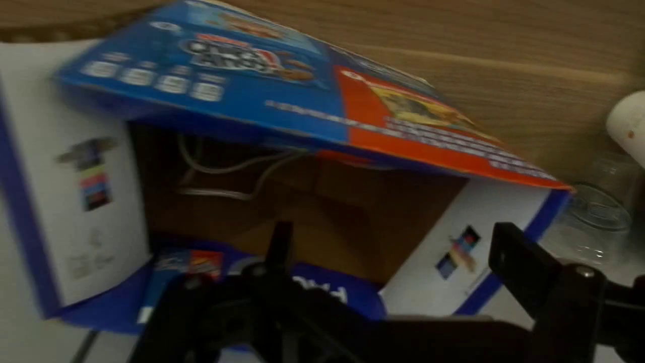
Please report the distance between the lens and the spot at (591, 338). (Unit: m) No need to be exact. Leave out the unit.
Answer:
0.08
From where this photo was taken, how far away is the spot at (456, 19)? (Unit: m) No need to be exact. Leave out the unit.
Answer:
0.36
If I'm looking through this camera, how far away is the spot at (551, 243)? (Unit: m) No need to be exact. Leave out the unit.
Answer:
0.46
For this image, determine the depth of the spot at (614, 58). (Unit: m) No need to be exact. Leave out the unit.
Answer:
0.38
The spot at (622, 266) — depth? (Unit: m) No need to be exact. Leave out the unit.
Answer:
0.43
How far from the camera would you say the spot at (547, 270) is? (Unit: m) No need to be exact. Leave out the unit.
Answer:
0.12
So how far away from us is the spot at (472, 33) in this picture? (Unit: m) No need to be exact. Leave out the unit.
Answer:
0.36
